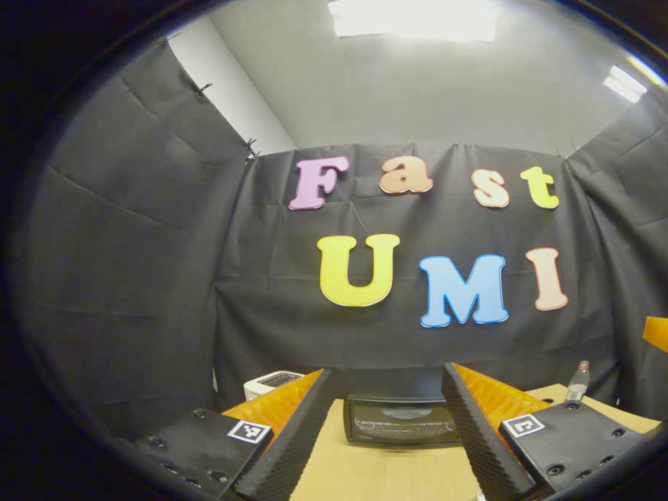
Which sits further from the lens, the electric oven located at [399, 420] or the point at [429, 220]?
the point at [429, 220]
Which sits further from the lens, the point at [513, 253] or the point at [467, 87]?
the point at [467, 87]
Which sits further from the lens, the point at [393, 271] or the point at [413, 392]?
the point at [393, 271]
